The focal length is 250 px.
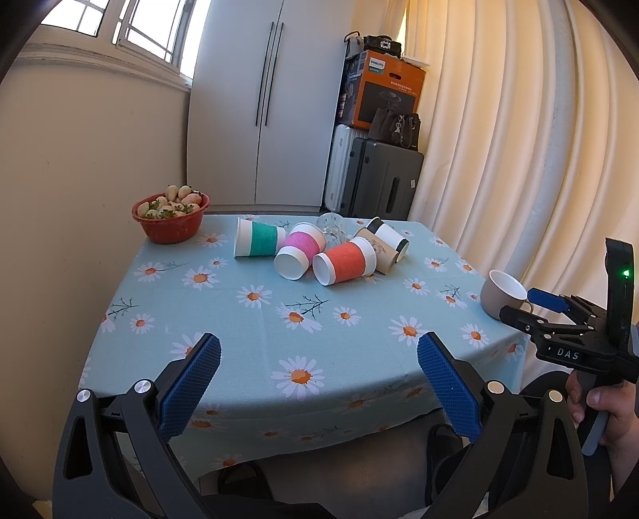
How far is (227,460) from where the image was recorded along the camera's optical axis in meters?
0.30

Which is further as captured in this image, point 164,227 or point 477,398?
point 164,227

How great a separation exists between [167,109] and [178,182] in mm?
536

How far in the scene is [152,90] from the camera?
2.243 ft

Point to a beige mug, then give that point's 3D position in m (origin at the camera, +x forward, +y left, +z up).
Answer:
(502,294), at (0.362, -0.335, -0.051)

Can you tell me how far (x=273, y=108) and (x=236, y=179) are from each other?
554mm

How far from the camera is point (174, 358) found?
0.25 m

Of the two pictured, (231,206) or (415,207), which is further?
(231,206)

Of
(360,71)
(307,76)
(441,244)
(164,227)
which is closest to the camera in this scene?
(164,227)

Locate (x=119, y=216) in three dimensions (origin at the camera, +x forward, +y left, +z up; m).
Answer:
(0.684, 0.757, 0.188)

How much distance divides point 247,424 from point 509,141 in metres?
1.28

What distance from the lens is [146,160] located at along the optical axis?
2.789 ft

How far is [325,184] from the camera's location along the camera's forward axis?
1780mm

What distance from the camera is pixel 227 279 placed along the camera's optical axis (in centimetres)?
39.3

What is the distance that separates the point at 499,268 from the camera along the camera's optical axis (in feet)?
2.88

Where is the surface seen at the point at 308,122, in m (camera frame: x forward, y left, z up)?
(1.480, 0.080, 0.987)

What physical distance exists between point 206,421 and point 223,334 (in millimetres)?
118

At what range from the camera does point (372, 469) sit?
0.47 m
